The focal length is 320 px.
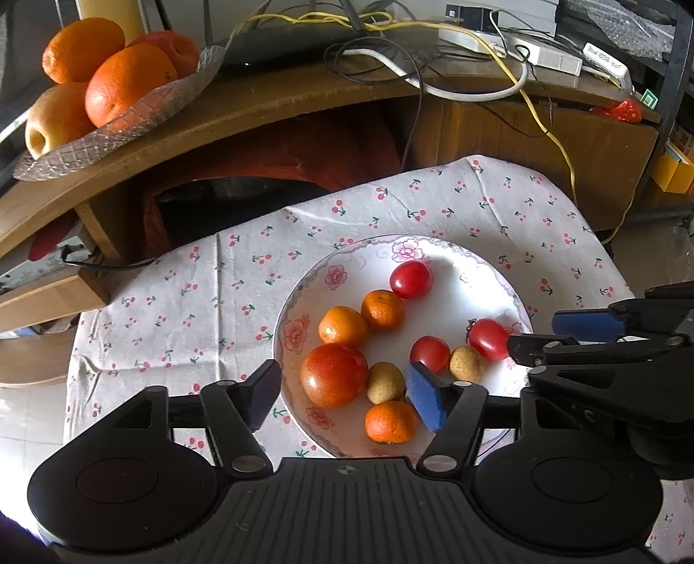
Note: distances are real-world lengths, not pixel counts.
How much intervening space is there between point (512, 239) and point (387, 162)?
216 millimetres

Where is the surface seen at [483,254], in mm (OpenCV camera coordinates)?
(130, -36, 287)

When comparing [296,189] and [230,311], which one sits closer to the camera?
[230,311]

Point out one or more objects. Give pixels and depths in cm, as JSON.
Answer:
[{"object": "flowered plate", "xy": [295, 303], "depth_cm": 23.7}, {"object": "large tomato", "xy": [335, 376], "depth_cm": 19.0}, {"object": "mandarin", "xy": [389, 422], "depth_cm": 17.8}, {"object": "small brown fruit", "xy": [385, 382], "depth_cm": 20.0}, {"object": "cherry-print cloth", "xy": [183, 303], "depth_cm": 28.5}, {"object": "oblong cherry tomato", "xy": [488, 339], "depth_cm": 20.9}]

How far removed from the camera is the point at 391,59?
25.1 cm

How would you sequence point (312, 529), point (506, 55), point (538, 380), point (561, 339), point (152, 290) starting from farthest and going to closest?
point (506, 55) > point (152, 290) > point (561, 339) > point (538, 380) > point (312, 529)

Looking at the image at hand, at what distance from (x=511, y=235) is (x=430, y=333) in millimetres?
147

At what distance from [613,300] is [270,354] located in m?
0.328

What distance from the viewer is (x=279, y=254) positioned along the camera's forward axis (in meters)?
0.308

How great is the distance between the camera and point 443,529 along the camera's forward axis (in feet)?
0.135

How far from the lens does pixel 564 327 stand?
0.533ft

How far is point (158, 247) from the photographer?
339mm

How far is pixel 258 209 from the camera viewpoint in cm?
38.7

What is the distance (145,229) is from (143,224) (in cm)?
2.8

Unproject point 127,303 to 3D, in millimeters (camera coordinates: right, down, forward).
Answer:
(-235, 10, 291)

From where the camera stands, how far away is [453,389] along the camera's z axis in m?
0.102

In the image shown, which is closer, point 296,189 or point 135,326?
point 135,326

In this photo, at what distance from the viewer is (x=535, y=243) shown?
0.287 m
